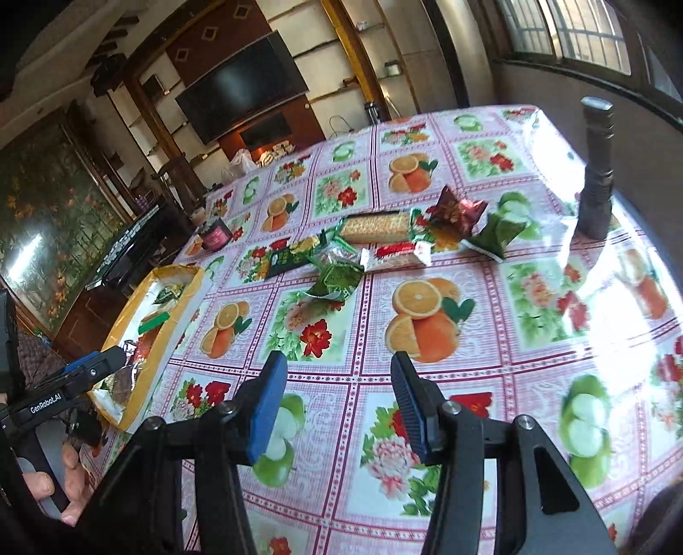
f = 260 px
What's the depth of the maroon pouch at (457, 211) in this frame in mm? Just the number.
260
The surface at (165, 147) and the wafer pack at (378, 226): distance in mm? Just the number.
3115
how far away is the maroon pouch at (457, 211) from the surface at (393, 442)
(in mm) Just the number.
235
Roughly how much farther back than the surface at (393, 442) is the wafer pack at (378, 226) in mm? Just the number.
140
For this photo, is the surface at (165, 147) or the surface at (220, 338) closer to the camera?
surface at (220, 338)
